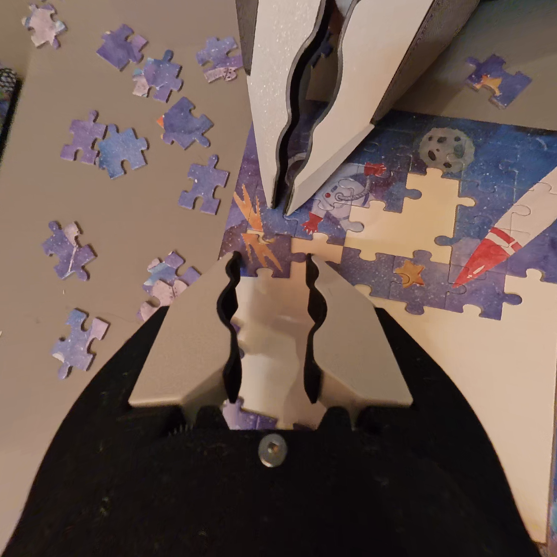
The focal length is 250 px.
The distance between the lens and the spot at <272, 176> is 135 millimeters.
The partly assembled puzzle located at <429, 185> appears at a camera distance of 157 millimeters.
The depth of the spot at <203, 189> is 166 millimeters.
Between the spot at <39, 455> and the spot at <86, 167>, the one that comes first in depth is the spot at <39, 455>.
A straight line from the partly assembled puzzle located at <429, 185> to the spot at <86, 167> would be 233 millimeters long.
